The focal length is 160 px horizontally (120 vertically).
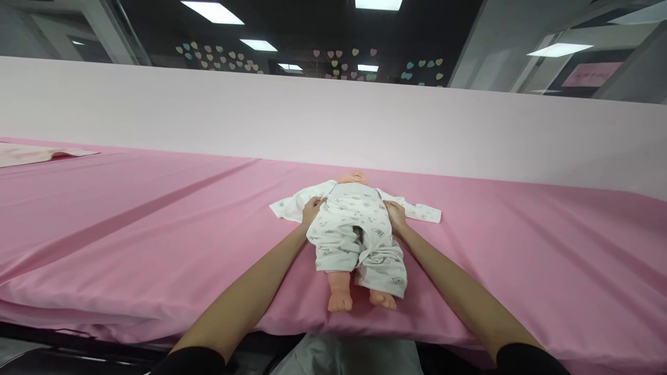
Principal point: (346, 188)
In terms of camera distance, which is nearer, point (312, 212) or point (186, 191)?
point (312, 212)

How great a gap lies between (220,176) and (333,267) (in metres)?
0.608

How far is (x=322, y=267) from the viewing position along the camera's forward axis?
10.76 inches

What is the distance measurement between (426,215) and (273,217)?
1.471ft

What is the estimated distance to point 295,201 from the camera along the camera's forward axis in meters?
0.465

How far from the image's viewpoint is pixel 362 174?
551mm

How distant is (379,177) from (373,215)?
0.420 m

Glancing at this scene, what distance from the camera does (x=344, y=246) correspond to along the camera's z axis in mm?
281

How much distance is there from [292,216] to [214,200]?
0.248 metres

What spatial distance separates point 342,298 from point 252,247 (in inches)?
9.28

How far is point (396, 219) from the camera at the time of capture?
0.391 metres

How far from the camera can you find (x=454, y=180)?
78.9 centimetres

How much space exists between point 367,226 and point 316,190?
0.737ft

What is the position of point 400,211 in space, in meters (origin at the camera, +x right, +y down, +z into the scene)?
(0.139, 0.078, 0.416)

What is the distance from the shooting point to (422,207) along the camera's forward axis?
51.5cm

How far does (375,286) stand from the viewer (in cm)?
24.9

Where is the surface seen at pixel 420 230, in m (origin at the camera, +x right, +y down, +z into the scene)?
(0.203, 0.153, 0.444)

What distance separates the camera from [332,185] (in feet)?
1.616

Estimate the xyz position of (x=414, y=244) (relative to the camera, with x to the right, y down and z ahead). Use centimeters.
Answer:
(14.5, 15.6, 34.3)
